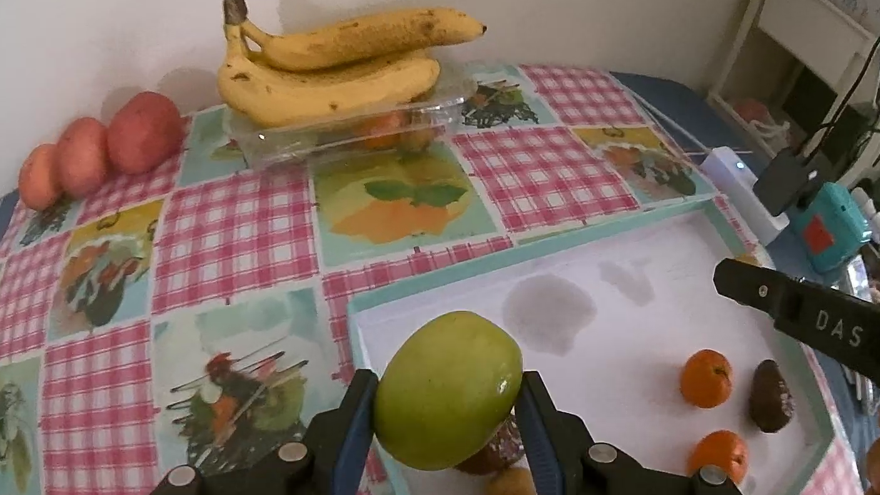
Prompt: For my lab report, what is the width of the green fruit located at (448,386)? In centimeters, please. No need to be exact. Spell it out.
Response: three centimetres

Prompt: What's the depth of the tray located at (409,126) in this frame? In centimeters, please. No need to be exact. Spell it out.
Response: twenty-five centimetres

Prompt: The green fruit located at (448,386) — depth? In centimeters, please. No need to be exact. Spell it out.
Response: nine centimetres

